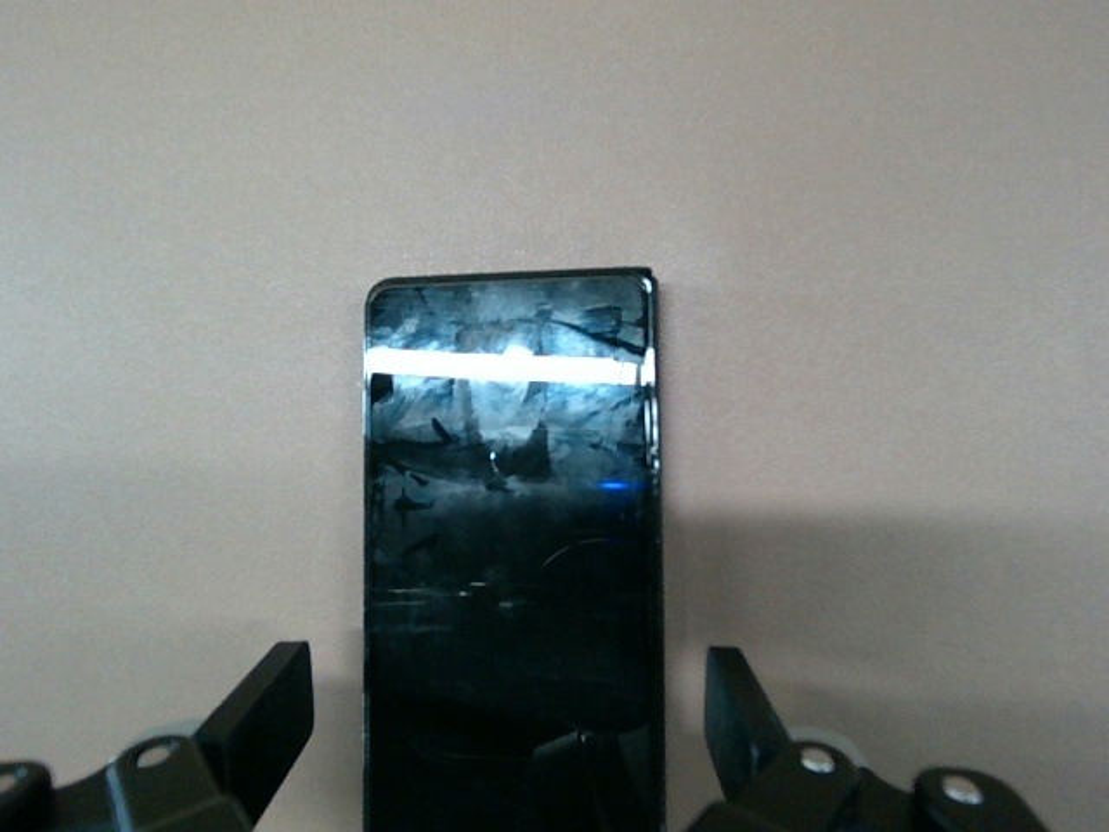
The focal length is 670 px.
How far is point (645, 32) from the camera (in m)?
0.174
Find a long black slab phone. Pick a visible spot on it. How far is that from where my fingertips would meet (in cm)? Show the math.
Where the fingertips would meet: pixel (514, 663), depth ≈ 16.4 cm
Long black slab phone: pixel (513, 557), depth ≈ 16.1 cm
Forward = object depth - fingertip depth = 16.1 - 16.4 = -0.3 cm
Right of the fingertips ≈ 0.0 cm
Down from the fingertips ≈ -2.7 cm
Distance = sqrt(forward^2 + right^2 + down^2) = sqrt((-0.3)^2 + 0.0^2 + (-2.7)^2) = 2.7 cm
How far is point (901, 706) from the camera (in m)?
0.161
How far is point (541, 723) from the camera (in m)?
0.158
